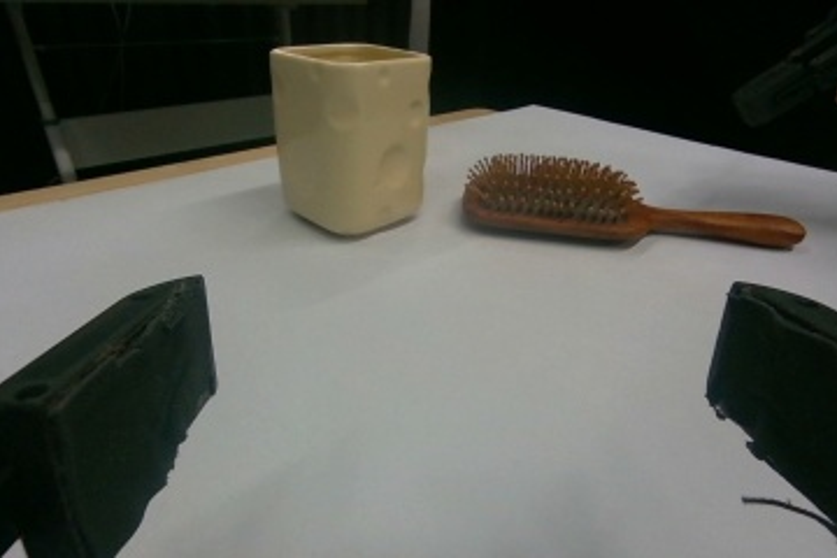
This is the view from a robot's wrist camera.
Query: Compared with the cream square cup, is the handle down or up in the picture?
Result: down
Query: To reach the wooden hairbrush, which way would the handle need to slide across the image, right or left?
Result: left
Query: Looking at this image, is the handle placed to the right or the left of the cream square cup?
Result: right
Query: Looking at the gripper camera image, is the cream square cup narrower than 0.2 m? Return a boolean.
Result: true
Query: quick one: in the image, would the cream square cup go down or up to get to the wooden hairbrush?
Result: down
